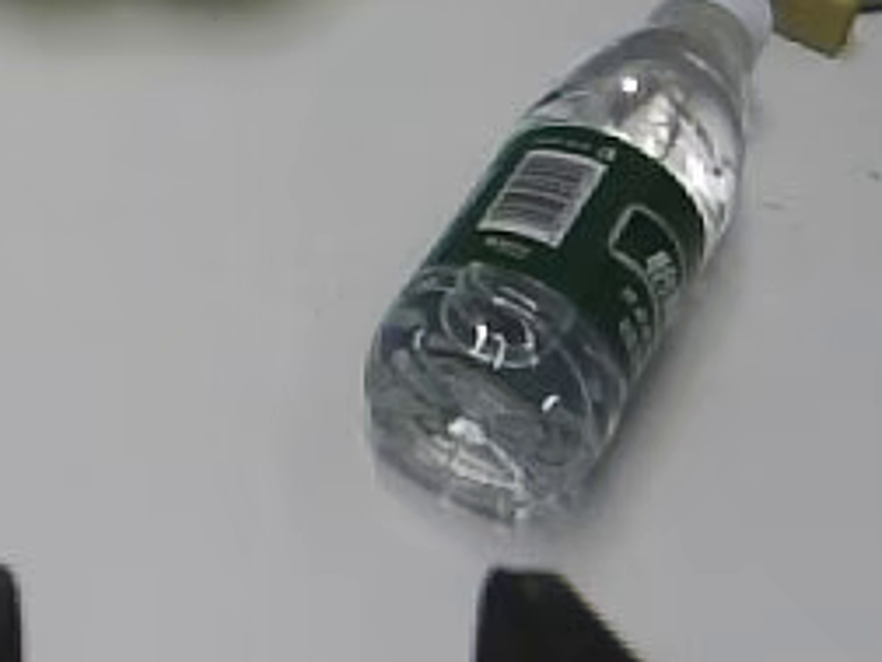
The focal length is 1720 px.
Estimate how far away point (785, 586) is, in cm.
40.0
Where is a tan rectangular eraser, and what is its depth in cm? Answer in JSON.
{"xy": [813, 5], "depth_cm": 51.3}
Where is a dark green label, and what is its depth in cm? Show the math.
Position in the image: (572, 208)
Endpoints: (487, 178), (682, 289)
Size in pixels = sqrt((682 - 487)^2 + (289 - 178)^2) = 224 px
Real size: about 5.3 cm
Distance from the camera = focal length * real size / size in pixels = 1720 * 5.3 / 224 = 40.7 cm
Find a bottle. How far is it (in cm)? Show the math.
Position in the image: (533, 313)
Endpoints: (483, 179), (683, 288)
Size in pixels = sqrt((683 - 483)^2 + (288 - 179)^2) = 228 px
Real size: about 5.4 cm
Distance from the camera = focal length * real size / size in pixels = 1720 * 5.4 / 228 = 40.7 cm
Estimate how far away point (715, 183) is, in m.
0.429
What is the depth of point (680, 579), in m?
0.402
